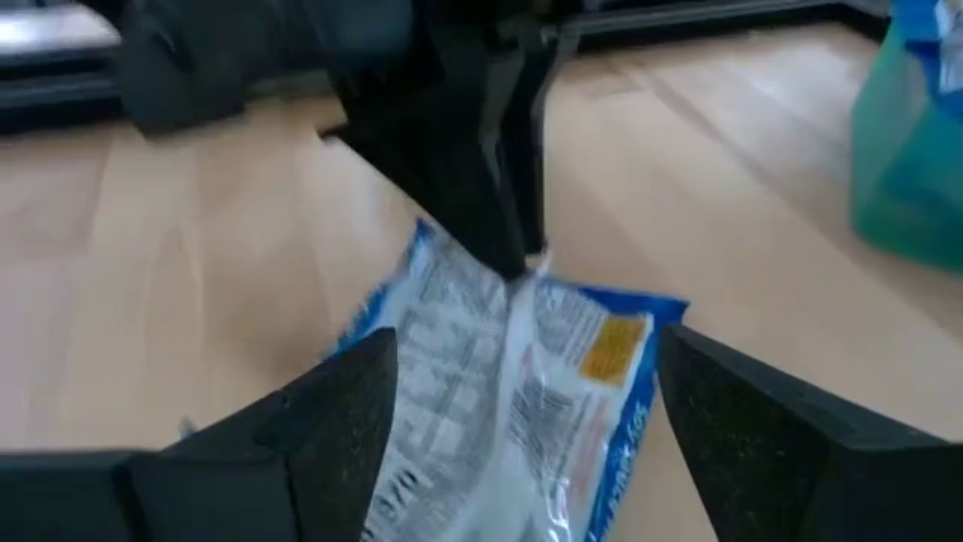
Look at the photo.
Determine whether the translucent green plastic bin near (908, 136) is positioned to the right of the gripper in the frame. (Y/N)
Y
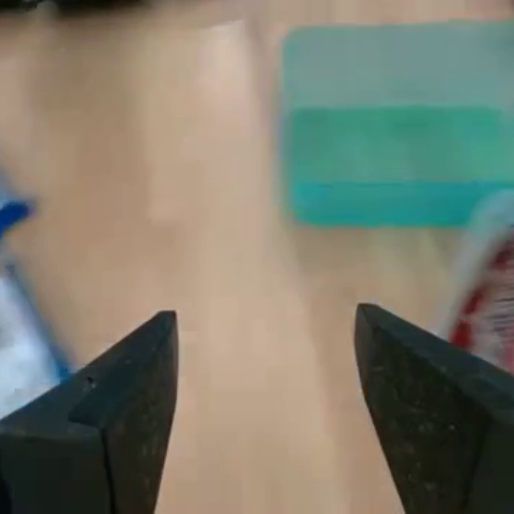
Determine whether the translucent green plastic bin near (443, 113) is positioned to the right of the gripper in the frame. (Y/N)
Y
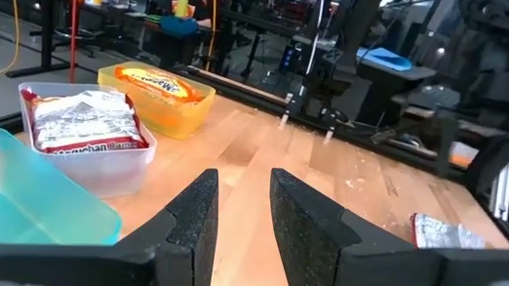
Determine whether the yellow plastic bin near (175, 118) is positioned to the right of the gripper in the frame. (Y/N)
N
